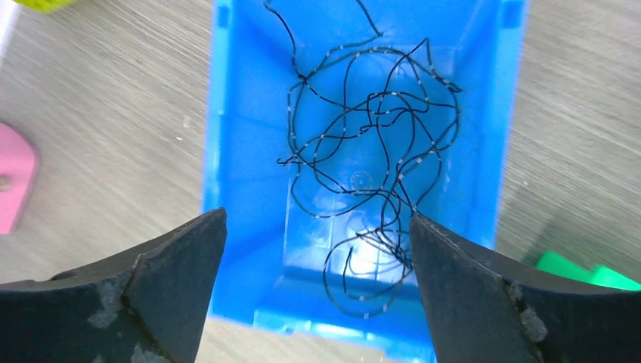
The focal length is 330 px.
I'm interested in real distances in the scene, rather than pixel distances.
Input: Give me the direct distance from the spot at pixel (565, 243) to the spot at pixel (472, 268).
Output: 20.7 centimetres
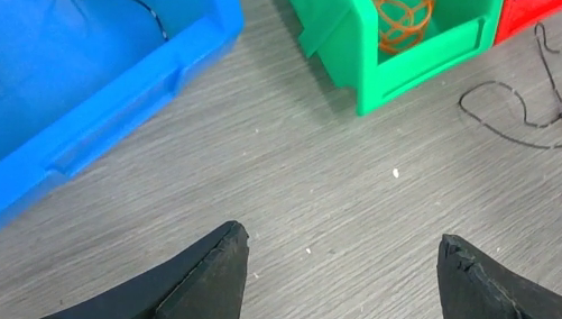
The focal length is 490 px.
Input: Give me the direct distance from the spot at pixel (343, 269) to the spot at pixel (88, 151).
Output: 15.6 centimetres
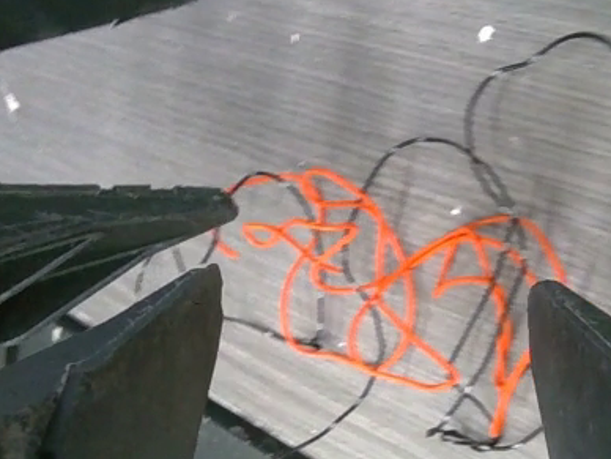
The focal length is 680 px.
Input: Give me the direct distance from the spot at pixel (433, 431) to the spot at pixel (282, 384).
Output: 7.5 centimetres
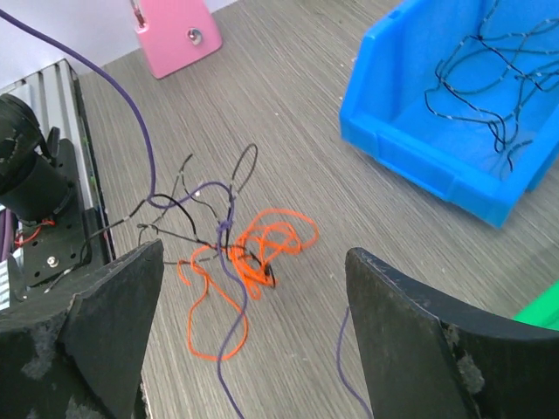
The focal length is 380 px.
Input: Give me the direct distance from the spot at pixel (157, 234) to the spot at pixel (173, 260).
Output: 3.8 centimetres
